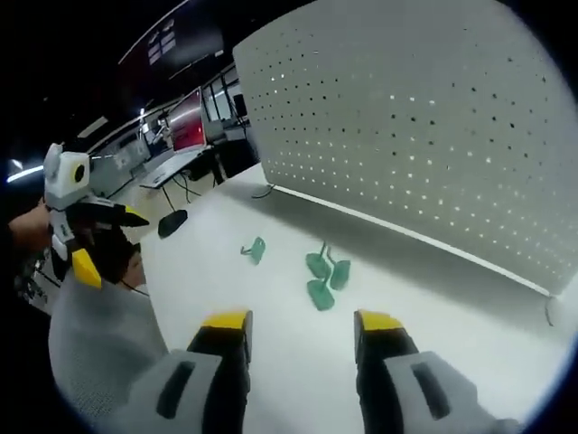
**Question:** Determine the distance from the surface at x=164, y=321 to the surface at x=175, y=294.
**Answer:** Around 5.5 cm, point to point.

**Question:** How far away does the surface at x=164, y=321 sit from the point where this was shot?
**Answer:** That's 21.4 cm.

**Question:** I want to know how far the surface at x=175, y=294 is from the camera.
**Answer:** About 25.7 cm.

**Question:** The surface at x=414, y=134 — depth?
**Answer:** That's 18.6 cm.

**Question:** Next, the distance between the surface at x=435, y=240 and the surface at x=238, y=104.
**Answer:** They're about 286.6 cm apart.

